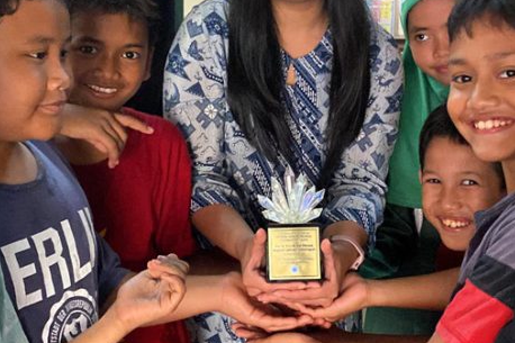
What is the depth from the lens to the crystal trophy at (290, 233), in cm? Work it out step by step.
Opposite edges: (288, 170), (288, 282)
Real span across the line of sight ≈ 23.8 cm
Apparent span = 282 - 170 = 112 px
Focal length ≈ 710 px
Distance from the camera = focal length × real span / apparent span = 710 × 23.8 / 112 = 150.9 cm
